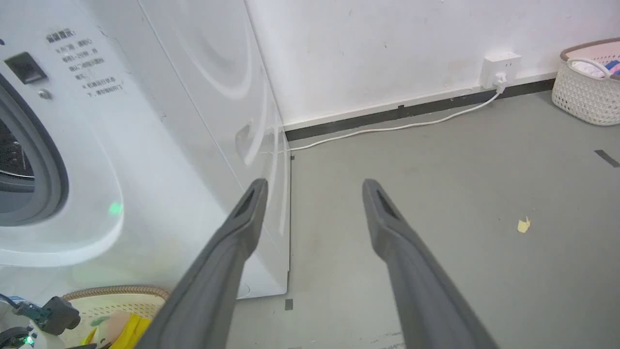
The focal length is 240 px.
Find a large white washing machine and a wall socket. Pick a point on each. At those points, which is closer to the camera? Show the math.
Large white washing machine: at (143, 136), depth ≈ 20.2 cm
Wall socket: at (504, 62), depth ≈ 67.6 cm
Depths: 20.2 < 67.6
Answer: large white washing machine
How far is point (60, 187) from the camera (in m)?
0.269
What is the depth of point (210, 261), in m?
0.069
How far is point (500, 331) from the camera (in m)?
0.369
